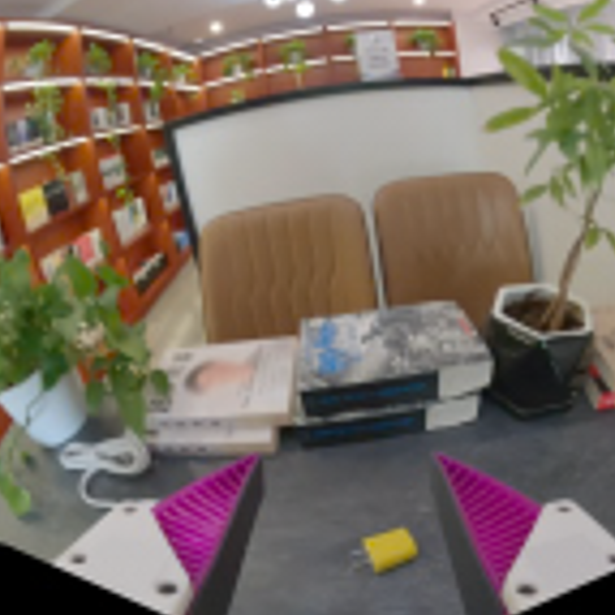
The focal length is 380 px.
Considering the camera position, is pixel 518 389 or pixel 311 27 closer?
pixel 518 389

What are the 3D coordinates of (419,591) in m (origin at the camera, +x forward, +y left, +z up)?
(0.236, -0.087, -0.238)

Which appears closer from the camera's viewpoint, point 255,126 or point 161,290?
point 255,126

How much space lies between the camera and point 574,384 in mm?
387

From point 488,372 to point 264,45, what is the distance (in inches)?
188.09

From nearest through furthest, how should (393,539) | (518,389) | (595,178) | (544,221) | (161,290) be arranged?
(595,178) → (393,539) → (518,389) → (544,221) → (161,290)

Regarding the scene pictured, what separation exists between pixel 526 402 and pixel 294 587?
31.3 centimetres

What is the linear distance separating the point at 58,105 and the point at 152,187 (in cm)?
140.4

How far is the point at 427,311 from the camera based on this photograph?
18.05 inches

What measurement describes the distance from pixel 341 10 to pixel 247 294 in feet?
13.852

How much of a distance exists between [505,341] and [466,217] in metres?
0.644

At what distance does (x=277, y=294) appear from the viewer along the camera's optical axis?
90.7 centimetres

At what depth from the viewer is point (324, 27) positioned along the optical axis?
11.740ft

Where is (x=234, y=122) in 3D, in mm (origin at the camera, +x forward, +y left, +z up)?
(1258, 282, 682)

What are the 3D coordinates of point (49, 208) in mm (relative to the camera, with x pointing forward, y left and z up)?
(1764, 1539, 580)

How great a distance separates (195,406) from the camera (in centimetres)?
43.6

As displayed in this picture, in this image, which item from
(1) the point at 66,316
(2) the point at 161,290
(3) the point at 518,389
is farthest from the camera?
(2) the point at 161,290

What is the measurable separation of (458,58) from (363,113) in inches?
143.58

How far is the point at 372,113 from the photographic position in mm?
1220

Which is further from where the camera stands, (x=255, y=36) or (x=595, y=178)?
(x=255, y=36)

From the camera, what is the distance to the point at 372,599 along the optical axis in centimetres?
23.9

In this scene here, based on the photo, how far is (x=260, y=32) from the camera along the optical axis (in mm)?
3626

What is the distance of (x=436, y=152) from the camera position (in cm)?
126.5
